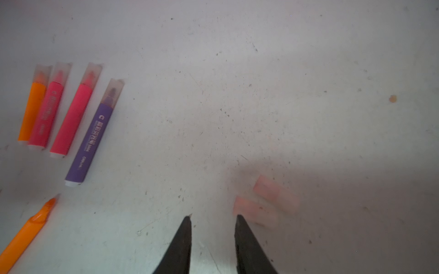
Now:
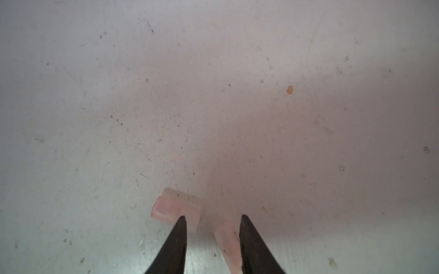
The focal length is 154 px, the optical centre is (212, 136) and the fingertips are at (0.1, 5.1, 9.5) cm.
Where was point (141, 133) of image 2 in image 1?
[244, 124]
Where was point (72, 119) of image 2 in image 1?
[192, 109]
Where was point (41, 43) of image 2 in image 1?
[176, 59]
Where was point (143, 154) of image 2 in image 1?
[244, 140]
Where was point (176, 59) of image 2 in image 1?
[275, 70]
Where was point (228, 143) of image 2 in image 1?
[324, 140]
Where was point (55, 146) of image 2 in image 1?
[179, 127]
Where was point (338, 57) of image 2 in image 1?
out of view
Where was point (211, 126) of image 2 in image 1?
[307, 124]
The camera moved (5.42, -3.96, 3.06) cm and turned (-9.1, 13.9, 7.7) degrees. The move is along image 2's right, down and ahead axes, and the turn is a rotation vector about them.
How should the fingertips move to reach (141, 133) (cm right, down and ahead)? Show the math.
Same point in image 1: (244, 124)
Lens distortion: small
Corrected for the turn = (244, 124) rotated by (9.1, -13.9, -7.7) degrees = (203, 98)
Disparity in x = 203 − 141 = 62 px
Pixels from centre = 203 − 212 = -9 px
Depth = (focal length × move right − pixels from centre × move ahead) ÷ disparity = (154 × 5.42 − (-9) × 3.06) ÷ 62 = (834.68 − (-27.54)) ÷ 62 = 862.22 ÷ 62 = 13.9 cm
Right of the camera = (x − centre x) × depth ÷ focal length = (141 − 212) × 13.9 ÷ 154 = -6.4 cm
Down from the camera = (y − centre y) × depth ÷ focal length = (133 − 136) × 13.9 ÷ 154 = -0.3 cm
Offset = (right, down, depth) − fingertips = (-6.4, -0.3, 13.9) − (0.1, 5.1, 9.5) = (-6.5, -5.4, 4.4) cm
Between the fingers? no
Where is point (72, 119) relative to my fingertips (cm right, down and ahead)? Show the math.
Same point in image 1: (192, 109)
Lens distortion: small
Corrected for the turn = (192, 109) rotated by (9.1, -13.9, -7.7) degrees = (145, 86)
Disparity in x = 145 − 72 = 73 px
Pixels from centre = 145 − 212 = -67 px
Depth = (focal length × move right − pixels from centre × move ahead) ÷ disparity = (154 × 5.42 − (-67) × 3.06) ÷ 73 = (834.68 − (-205.02)) ÷ 73 = 1039.7 ÷ 73 = 14.2 cm
Right of the camera = (x − centre x) × depth ÷ focal length = (72 − 212) × 14.2 ÷ 154 = -12.9 cm
Down from the camera = (y − centre y) × depth ÷ focal length = (119 − 136) × 14.2 ÷ 154 = -1.6 cm
Offset = (right, down, depth) − fingertips = (-12.9, -1.6, 14.2) − (0.1, 5.1, 9.5) = (-13.0, -6.7, 4.7) cm
Between the fingers? no
